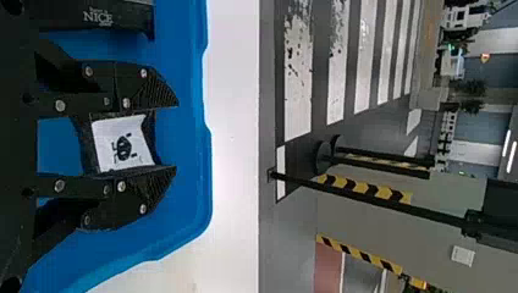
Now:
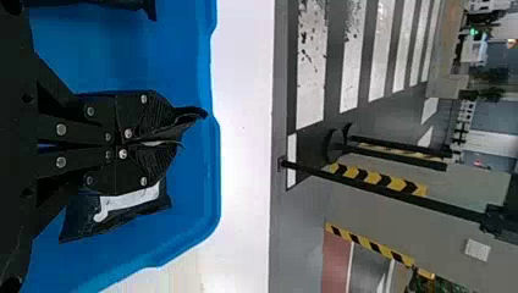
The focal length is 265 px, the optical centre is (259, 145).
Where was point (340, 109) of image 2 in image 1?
[327, 121]
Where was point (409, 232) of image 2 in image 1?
[398, 240]
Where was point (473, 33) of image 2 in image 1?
[450, 49]
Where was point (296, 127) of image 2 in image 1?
[284, 139]
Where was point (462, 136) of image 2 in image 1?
[446, 146]
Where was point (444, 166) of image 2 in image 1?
[427, 175]
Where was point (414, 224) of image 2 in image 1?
[402, 232]
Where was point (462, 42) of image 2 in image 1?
[441, 56]
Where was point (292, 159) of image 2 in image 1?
[281, 170]
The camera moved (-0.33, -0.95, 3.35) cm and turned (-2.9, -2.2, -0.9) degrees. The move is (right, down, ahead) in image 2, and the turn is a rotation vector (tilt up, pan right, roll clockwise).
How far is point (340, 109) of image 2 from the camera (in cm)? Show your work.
In image 1: (327, 121)
Lens distortion: small
Corrected for the turn = (327, 121) rotated by (2.9, 2.2, 0.9) degrees = (339, 108)
Shift in x = 339 - 340 = -1 px, too small to triangulate
Depth by eye: about 244.7 cm
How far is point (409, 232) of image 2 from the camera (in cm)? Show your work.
In image 1: (398, 240)
Lens distortion: small
Corrected for the turn = (398, 240) rotated by (2.9, 2.2, 0.9) degrees = (407, 229)
Shift in y = 229 - 232 = -3 px, too small to triangulate
Depth by eye: about 214.5 cm
